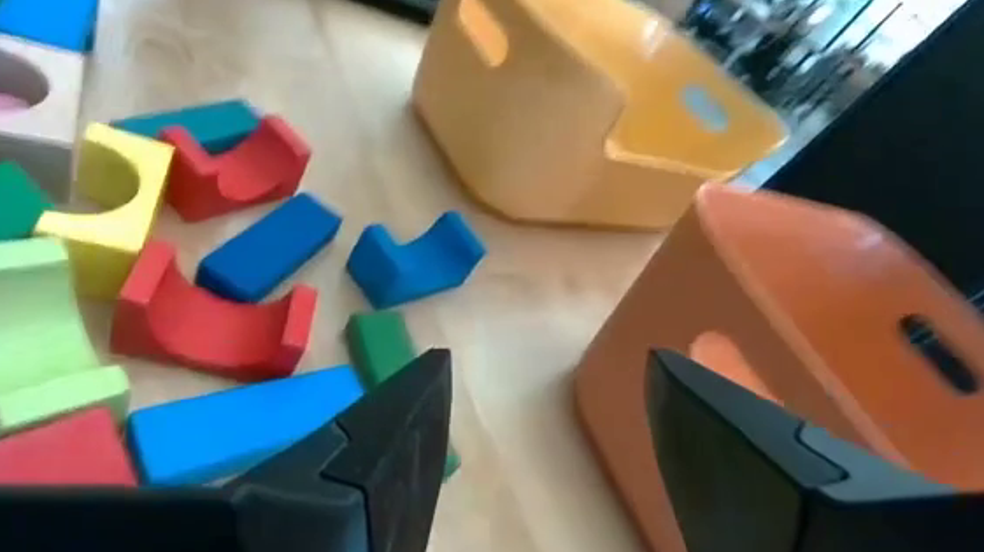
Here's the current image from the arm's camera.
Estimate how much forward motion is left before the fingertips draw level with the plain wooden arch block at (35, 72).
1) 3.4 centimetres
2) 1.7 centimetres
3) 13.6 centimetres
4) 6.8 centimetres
3) 13.6 centimetres

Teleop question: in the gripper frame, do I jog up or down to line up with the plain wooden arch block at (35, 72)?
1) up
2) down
1) up

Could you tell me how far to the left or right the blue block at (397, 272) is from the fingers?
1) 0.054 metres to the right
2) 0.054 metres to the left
2) 0.054 metres to the left

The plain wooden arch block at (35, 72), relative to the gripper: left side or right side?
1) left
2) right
1) left

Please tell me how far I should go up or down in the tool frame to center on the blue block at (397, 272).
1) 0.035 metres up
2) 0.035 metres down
2) 0.035 metres down

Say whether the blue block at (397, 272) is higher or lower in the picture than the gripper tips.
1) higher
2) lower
1) higher

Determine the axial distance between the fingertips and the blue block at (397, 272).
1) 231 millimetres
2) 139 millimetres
2) 139 millimetres

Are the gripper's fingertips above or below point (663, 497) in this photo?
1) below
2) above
2) above

